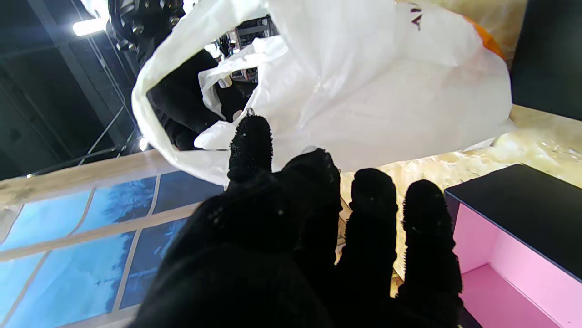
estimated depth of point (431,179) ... 32.3 centimeters
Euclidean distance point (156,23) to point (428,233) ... 25.4 centimeters
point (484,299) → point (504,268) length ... 4.0 centimeters
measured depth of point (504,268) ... 25.0 centimeters
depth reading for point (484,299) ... 23.9 centimeters
